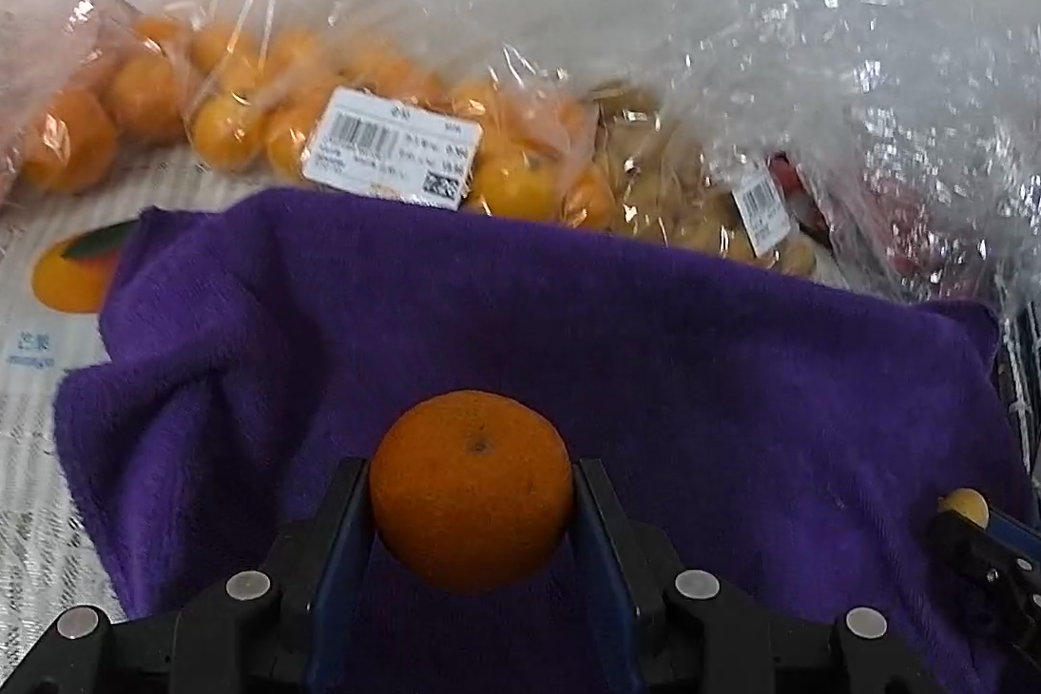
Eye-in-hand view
**Turning the image 90 degrees clockwise, in which half would the purple towel @ (794,427) land, bottom or top?**
Bottom

**If the purple towel @ (794,427) were pushed to the right in the image, would it end up nearer the photo's centre?**
No

